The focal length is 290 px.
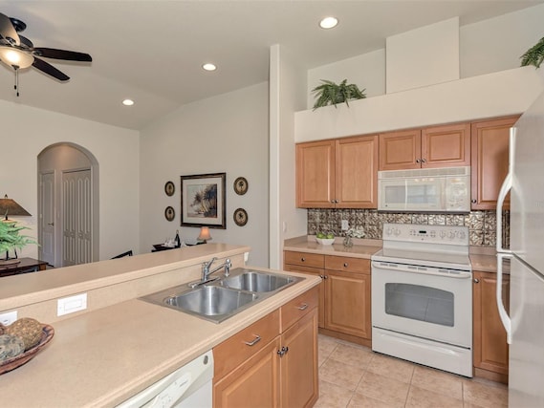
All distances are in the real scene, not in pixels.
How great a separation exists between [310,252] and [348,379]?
1206 millimetres

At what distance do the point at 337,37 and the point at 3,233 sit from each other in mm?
3263

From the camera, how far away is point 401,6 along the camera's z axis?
103 inches

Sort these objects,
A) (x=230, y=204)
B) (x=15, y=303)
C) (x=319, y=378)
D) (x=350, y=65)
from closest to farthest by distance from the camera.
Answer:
(x=15, y=303) → (x=319, y=378) → (x=350, y=65) → (x=230, y=204)

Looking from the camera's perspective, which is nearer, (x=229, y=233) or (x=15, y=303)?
(x=15, y=303)

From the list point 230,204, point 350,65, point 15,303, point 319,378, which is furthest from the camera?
point 230,204

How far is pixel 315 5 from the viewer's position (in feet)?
8.29

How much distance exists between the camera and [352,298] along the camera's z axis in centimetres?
293

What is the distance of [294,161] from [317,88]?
876 mm

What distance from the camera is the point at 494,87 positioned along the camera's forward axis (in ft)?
8.38

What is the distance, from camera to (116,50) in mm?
3186

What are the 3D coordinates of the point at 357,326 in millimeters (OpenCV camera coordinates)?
(846, 1224, 2916)

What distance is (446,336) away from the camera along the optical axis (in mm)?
2489

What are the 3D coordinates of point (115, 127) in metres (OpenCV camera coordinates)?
(-2.94, -1.43, 5.27)

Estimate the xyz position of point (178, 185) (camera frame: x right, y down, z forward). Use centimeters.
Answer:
(-167, -32, 505)

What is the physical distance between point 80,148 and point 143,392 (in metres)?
5.25

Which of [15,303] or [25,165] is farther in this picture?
[25,165]

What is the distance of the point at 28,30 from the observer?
2771mm

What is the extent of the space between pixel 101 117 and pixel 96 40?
2154 mm

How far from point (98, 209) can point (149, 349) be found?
16.0 feet

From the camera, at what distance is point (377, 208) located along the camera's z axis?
10.3ft

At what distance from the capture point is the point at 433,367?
2.54 metres

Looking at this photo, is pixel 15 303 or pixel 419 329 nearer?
pixel 15 303
